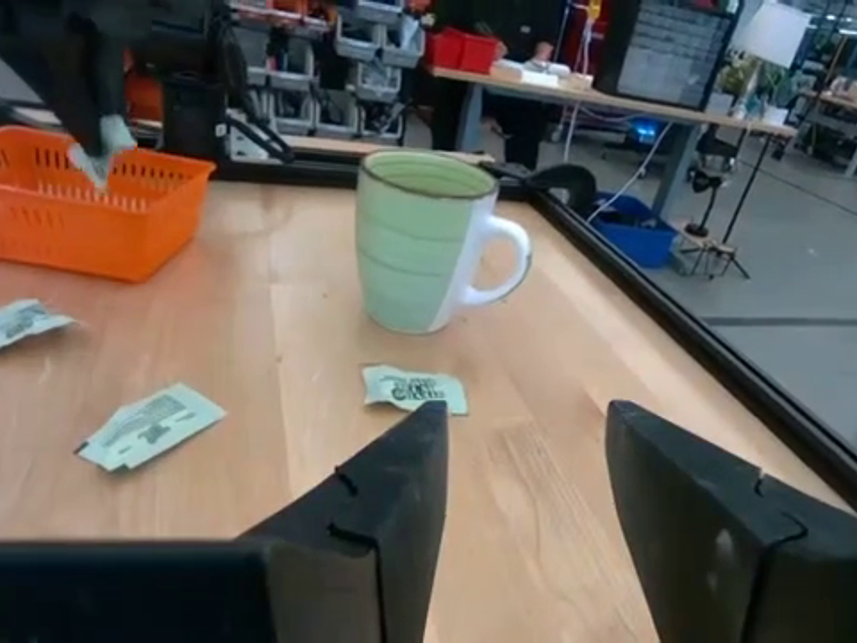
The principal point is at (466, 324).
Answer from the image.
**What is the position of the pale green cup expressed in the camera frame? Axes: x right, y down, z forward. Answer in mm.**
(-24, -58, 336)

